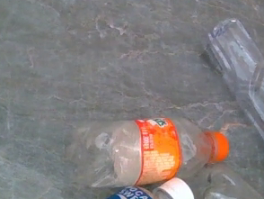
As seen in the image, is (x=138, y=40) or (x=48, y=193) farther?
(x=138, y=40)

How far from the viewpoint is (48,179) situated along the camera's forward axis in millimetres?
313

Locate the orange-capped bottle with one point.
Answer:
(148, 151)

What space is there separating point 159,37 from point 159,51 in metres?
0.021

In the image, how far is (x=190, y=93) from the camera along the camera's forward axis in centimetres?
40.7

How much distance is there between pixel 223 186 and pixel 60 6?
252 mm

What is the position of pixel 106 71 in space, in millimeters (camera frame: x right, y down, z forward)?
(-27, -30, 378)

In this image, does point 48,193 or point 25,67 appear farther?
point 25,67

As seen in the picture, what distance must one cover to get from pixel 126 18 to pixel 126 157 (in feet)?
0.634

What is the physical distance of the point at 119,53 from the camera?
39.3 cm

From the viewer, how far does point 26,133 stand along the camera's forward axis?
322 millimetres

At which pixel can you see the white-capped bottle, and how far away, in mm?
(256, 84), 395 mm

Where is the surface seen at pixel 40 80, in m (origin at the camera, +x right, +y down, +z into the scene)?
(-0.088, -0.019, 0.347)

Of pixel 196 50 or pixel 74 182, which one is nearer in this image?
pixel 74 182

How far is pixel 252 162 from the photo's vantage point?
15.78 inches

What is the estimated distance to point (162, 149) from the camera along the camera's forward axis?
302 millimetres

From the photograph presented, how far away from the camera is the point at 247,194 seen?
0.322 m

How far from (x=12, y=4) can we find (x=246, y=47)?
0.861 ft

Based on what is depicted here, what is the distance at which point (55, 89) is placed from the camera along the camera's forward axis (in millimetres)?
349
